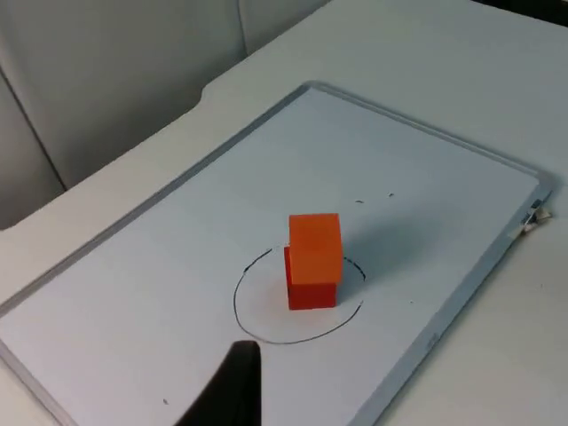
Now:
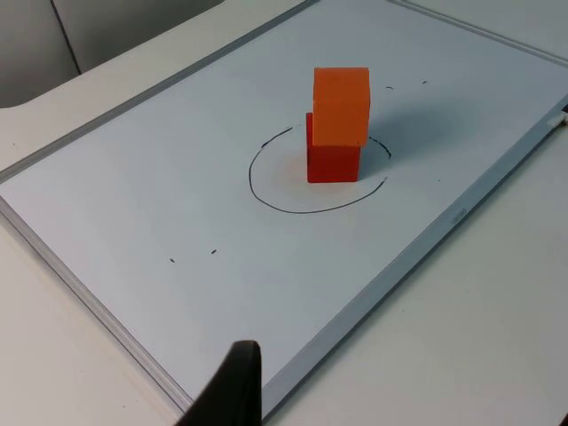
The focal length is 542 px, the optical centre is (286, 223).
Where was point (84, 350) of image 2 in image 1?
out of view
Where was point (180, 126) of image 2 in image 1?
[165, 250]
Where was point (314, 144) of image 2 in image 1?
[293, 282]
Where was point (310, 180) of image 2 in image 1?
[291, 308]
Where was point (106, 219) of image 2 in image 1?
[99, 360]
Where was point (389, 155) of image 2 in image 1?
[363, 277]
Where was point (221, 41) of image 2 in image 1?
[200, 151]
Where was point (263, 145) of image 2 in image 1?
[245, 270]
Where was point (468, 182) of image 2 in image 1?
[438, 303]
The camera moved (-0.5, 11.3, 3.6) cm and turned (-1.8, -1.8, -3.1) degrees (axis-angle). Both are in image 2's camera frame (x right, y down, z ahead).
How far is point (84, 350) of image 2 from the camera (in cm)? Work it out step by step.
Same point in image 1: out of view, so can't triangulate
Estimated depth ~ 43.6 cm
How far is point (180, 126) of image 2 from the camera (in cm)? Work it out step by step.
Same point in image 1: (165, 250)
Lens distortion: small
Without the rotation = (165, 250) rotated by (1.8, 1.8, 3.1) degrees = (182, 227)
Shift in y = 227 - 126 = 101 px
Pixels from centre = 227 - 223 = 4 px
Depth = (focal length * move down - pixels from centre * move ahead) / shift = (542 * 11.3 - 4 * 3.6) / 101 = (6124.6 - 14.4) / 101 = 6110.2 / 101 = 60.5 cm
